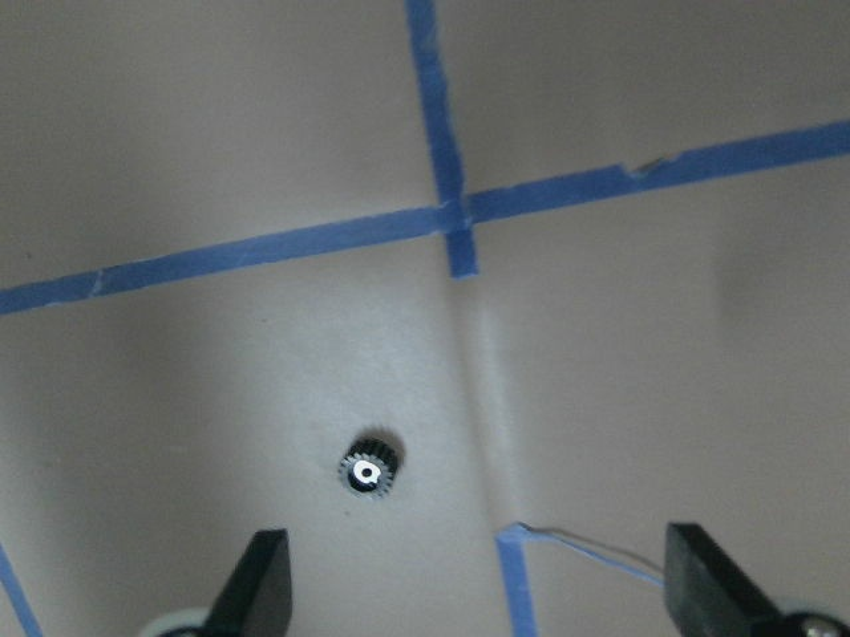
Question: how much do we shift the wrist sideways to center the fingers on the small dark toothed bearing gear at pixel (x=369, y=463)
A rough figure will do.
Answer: About 3 cm left, I think.

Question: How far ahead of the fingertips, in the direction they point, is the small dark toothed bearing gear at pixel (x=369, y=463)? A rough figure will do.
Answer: 7 cm forward.

